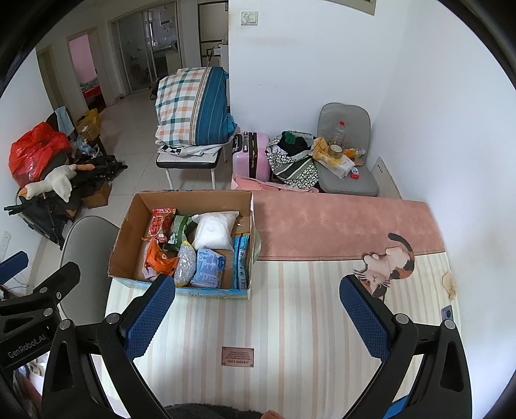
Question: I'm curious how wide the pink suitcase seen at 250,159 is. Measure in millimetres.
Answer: Somewhere near 197 mm.

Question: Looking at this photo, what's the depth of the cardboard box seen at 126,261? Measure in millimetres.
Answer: Close to 437 mm.

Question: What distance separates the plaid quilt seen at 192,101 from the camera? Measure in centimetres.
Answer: Its depth is about 103.9 cm.

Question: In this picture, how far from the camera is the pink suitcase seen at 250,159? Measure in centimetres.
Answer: About 113.1 cm from the camera.

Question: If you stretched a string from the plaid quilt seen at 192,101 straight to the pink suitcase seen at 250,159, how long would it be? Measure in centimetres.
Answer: 53.4 cm

